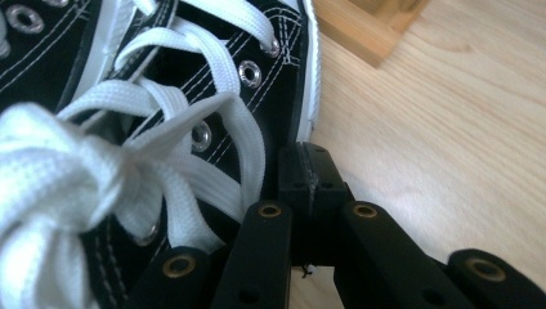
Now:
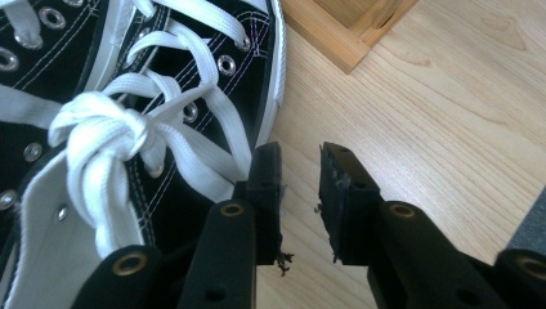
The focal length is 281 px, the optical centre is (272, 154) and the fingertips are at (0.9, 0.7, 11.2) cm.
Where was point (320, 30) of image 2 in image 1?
[343, 21]
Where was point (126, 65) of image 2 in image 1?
[114, 73]
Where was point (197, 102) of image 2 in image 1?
[211, 121]
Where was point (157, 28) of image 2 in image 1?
[158, 25]
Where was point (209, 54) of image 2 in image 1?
[228, 58]
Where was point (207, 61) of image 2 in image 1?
[226, 66]
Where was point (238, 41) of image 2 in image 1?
[265, 43]
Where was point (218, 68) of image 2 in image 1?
[239, 77]
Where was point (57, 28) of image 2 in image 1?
[31, 33]
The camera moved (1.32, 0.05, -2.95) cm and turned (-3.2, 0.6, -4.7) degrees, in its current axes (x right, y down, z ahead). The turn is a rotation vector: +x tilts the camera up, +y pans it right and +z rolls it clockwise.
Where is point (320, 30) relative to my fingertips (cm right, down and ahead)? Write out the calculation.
Match in image 1: (343, 21)
Lens distortion: small
With the camera's turn undone = (343, 21) rotated by (3.2, -0.6, 4.7) degrees = (353, 8)
Shift in x = 353 - 320 = 33 px
Pixels from centre = 353 - 272 = 81 px
Depth = (focal length * move right - pixels from centre * move ahead) / shift = (281 * 1.32 - 81 * (-2.95)) / 33 = (370.92 - (-238.95)) / 33 = 609.87 / 33 = 18.5 cm
Right of the camera = (x - centre x) * depth / focal length = (320 - 272) * 18.5 / 281 = 3.2 cm
Down from the camera = (y - centre y) * depth / focal length = (30 - 154) * 18.5 / 281 = -8.2 cm
Offset = (right, down, depth) - fingertips = (3.2, -8.2, 18.5) - (0.9, 0.7, 11.2) = (2.3, -8.9, 7.3) cm
Is that point where the fingertips would close? no
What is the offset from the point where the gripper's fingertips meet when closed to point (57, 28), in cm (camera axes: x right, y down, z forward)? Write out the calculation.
Match in image 1: (31, 33)
Lens distortion: small
With the camera's turn undone = (31, 33) rotated by (3.2, -0.6, 4.7) degrees = (31, -8)
Shift in y = -8 - 28 = -36 px
Pixels from centre = -8 - 154 = -162 px
Depth = (focal length * move down - pixels from centre * move ahead) / shift = (281 * 0.05 - (-162) * (-2.95)) / (-36) = (14.05 - 477.9) / (-36) = -463.85 / (-36) = 12.9 cm
Right of the camera = (x - centre x) * depth / focal length = (57 - 272) * 12.9 / 281 = -9.9 cm
Down from the camera = (y - centre y) * depth / focal length = (28 - 154) * 12.9 / 281 = -5.8 cm
Offset = (right, down, depth) - fingertips = (-9.9, -5.8, 12.9) - (0.9, 0.7, 11.2) = (-10.8, -6.5, 1.7) cm
Is that point where the fingertips would close? no
